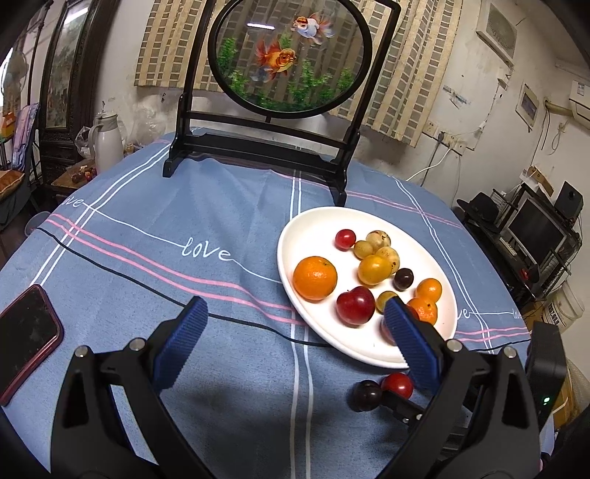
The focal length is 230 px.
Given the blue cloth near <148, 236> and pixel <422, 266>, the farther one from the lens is pixel <422, 266>.
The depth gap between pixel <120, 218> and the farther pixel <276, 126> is 16.0 centimetres.
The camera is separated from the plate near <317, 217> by 32.1 centimetres.
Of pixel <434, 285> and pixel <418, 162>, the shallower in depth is pixel <434, 285>.
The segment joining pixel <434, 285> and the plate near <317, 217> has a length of 18.8 centimetres.
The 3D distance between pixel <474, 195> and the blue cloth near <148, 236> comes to 165.0 centimetres.
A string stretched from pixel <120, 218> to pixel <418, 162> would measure 127.9 centimetres.
